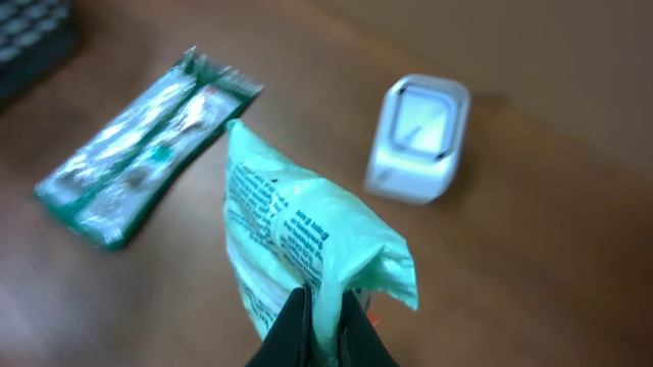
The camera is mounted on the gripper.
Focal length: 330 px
Point (70,76) and point (44,256): which of them is farther from the lens? Use a full sentence. Seen from the camera, of point (70,76) and point (44,256) the further one is point (70,76).
Point (387,116) and point (77,129): which of them is farther from the lens? Use a full sentence. Seen from the camera, of point (387,116) and point (77,129) the further one is point (77,129).
How far is point (67,274) from where the picture was taken? Use a full sentence. In camera coordinates, point (67,274) has a depth of 38.6 cm.
What's the camera's distance to point (102,179)? Use a full sentence. Point (102,179) is at a depth of 42.0 cm.
Measure point (44,256) to point (70,76), straight line. Use a full sentence. The segment joining point (44,256) and point (70,76) has a length of 28.1 cm.
how far is it point (102,179) to point (618,151)
Use a full sentence. The distance of point (102,179) from point (618,151) is about 67.2 cm.
